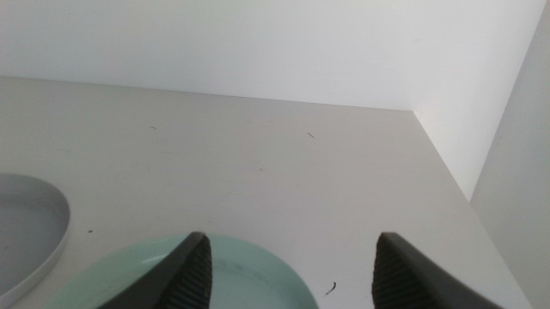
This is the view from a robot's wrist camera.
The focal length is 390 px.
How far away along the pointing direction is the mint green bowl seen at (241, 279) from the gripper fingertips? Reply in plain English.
To be level with the mint green bowl seen at (241, 279), the gripper must still advance 156 mm.
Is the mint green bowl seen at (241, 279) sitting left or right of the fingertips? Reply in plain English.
Relative to the end effector, the mint green bowl seen at (241, 279) falls on the left.
